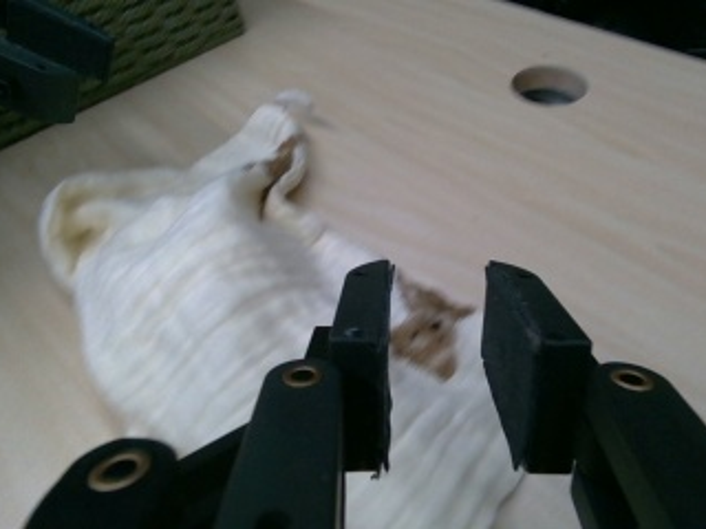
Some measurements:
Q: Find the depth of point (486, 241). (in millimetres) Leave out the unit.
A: 237
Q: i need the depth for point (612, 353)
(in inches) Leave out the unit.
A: 7.5
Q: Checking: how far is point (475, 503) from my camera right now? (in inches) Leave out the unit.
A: 6.5
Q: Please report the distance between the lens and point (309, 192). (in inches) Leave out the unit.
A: 10.9
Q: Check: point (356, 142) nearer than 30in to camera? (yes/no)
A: Yes.
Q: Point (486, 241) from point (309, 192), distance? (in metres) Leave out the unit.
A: 0.104
